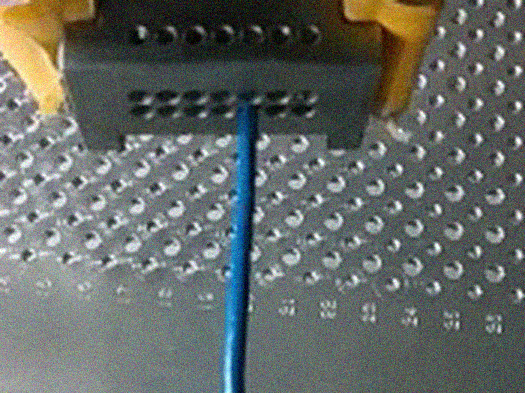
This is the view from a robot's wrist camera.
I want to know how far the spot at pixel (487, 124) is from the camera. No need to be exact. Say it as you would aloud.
four hundred seventy-two millimetres

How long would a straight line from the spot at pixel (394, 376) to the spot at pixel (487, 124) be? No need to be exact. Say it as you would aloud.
one hundred forty millimetres

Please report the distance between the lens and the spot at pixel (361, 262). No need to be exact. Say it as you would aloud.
four hundred forty-seven millimetres

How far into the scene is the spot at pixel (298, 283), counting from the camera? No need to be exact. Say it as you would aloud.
four hundred forty-three millimetres

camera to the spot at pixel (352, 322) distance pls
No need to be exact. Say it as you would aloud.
four hundred thirty-seven millimetres

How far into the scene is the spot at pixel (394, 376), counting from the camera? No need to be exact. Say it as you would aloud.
four hundred thirty millimetres

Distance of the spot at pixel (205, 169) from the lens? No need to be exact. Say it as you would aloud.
four hundred sixty millimetres

